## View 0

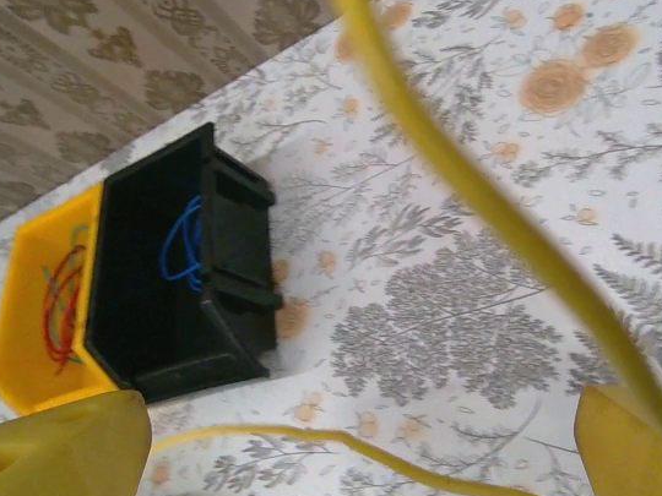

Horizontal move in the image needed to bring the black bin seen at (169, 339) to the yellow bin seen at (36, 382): left.
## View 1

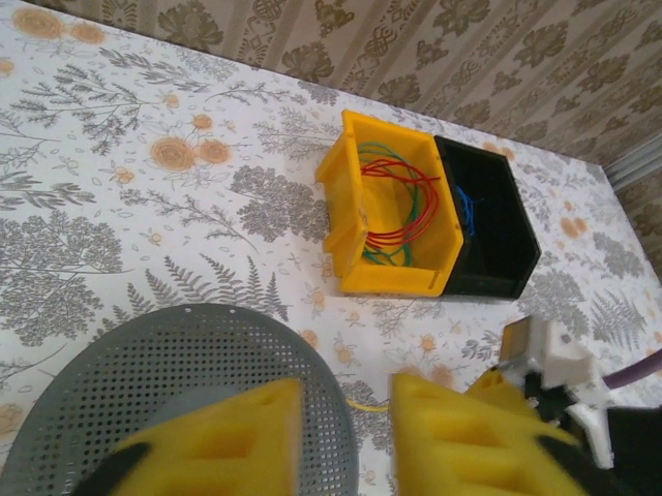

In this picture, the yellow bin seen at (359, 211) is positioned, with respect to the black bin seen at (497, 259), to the left.
